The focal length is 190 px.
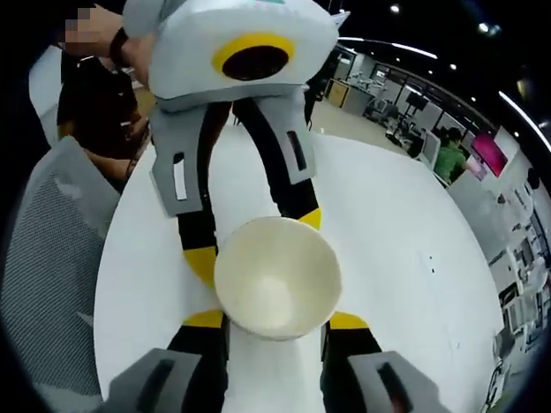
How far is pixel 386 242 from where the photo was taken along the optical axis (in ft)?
0.981

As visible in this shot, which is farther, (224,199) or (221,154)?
(221,154)

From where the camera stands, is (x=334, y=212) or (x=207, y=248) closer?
(x=207, y=248)

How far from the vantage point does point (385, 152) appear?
0.646 metres

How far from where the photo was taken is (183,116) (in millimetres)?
80

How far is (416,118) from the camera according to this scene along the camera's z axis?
11.016 ft

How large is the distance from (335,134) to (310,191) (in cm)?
274.2

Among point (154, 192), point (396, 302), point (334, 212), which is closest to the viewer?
point (396, 302)

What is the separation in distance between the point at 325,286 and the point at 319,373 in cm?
15.2

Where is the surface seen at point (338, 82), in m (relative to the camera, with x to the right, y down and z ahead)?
(1.551, -3.113, 3.637)

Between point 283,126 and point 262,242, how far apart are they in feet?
0.249

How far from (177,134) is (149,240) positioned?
19.5 centimetres

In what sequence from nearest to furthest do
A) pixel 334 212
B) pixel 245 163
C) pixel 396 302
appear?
pixel 396 302 → pixel 334 212 → pixel 245 163

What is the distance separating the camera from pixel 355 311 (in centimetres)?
20.1

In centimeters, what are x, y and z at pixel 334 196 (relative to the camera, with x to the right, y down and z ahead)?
(11.6, -2.1, 35.2)

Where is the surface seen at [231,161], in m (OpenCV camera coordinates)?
(-0.088, -0.091, 0.359)

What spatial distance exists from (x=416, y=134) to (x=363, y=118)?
145.9 centimetres

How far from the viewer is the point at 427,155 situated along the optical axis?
1.317m

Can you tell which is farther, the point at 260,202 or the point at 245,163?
the point at 245,163

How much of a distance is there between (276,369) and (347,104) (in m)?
4.763

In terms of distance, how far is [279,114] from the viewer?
4.26 inches

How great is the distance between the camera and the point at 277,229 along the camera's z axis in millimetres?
117

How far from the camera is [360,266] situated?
9.91 inches
